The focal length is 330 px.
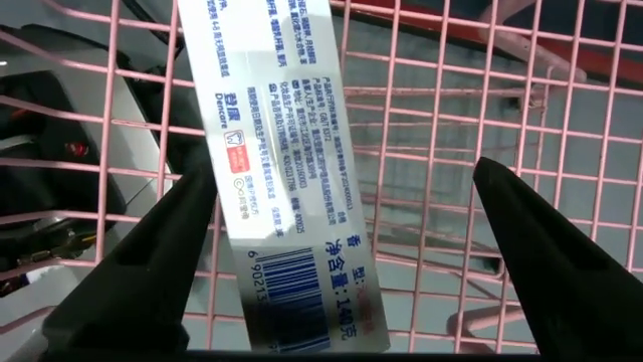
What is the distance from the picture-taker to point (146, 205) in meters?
0.545

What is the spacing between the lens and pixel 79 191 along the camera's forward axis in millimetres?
558

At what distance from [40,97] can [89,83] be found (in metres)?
0.086

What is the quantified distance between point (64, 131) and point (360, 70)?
22.94 inches

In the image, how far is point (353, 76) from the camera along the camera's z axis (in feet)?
2.499

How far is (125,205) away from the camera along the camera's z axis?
1.787 ft

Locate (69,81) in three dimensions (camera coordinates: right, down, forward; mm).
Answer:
(-396, -166, 540)

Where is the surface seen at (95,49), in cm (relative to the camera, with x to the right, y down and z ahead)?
(-35.2, -21.7, 53.7)

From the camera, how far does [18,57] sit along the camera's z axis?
0.539 meters

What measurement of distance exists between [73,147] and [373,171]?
0.573 meters

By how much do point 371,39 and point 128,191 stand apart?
591 millimetres

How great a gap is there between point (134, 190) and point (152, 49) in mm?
291

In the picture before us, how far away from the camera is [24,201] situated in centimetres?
59.2

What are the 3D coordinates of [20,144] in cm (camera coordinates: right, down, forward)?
(-49.7, -6.7, 56.7)

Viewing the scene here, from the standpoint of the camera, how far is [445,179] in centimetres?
77.1

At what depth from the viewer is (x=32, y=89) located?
1.793ft

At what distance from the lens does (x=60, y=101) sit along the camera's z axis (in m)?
0.544
